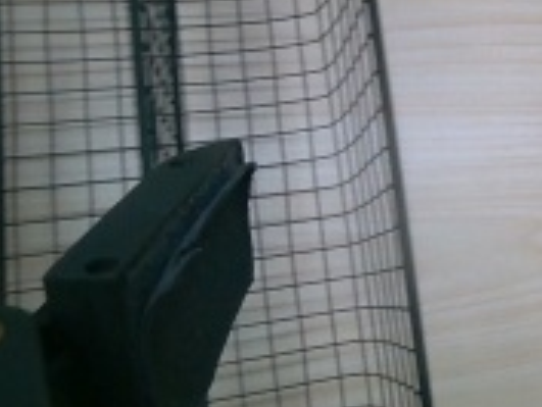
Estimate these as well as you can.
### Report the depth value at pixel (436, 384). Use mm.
around 316 millimetres

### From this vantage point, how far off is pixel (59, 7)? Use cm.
around 32 centimetres

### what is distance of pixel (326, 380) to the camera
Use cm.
around 31 centimetres

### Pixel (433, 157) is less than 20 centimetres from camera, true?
no

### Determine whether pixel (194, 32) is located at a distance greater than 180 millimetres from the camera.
yes

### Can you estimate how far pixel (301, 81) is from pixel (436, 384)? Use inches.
around 6 inches

